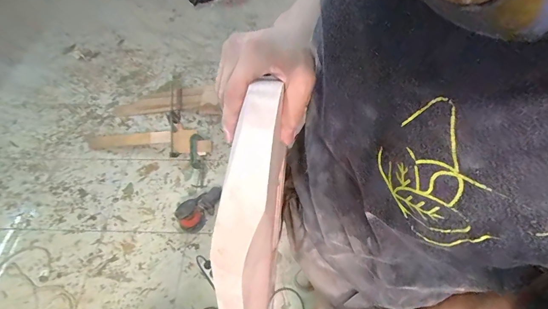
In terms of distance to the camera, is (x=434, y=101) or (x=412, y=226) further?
(x=412, y=226)

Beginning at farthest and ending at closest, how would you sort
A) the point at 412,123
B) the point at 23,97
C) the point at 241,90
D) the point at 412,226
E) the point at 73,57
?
the point at 73,57 > the point at 23,97 > the point at 241,90 > the point at 412,226 > the point at 412,123

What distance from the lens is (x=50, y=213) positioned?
1368mm

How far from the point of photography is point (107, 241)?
1.320 m

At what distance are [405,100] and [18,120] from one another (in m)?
2.087

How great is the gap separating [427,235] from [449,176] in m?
0.059

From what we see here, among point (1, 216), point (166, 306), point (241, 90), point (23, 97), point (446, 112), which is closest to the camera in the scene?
point (446, 112)

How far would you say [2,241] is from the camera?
4.269 ft

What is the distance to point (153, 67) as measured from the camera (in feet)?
6.447

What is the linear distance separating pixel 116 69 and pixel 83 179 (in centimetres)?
81.1

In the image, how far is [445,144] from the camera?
17.7 centimetres

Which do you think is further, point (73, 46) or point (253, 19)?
point (253, 19)

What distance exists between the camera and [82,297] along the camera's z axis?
1191mm

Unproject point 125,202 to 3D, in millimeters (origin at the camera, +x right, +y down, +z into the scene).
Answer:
(-699, 226, 1430)

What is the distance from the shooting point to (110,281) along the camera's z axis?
4.010 ft

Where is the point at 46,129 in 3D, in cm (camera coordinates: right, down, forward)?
(-123.4, -13.5, 164.2)

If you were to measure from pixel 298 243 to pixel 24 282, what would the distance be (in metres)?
1.324

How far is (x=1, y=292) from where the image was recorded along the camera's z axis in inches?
46.84

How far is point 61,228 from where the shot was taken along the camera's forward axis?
134.2 cm

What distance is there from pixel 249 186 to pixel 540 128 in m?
0.169

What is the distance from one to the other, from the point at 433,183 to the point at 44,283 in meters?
1.522

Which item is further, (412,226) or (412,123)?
(412,226)

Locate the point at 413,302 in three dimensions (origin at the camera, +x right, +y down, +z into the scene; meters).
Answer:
(0.162, 0.171, 0.353)
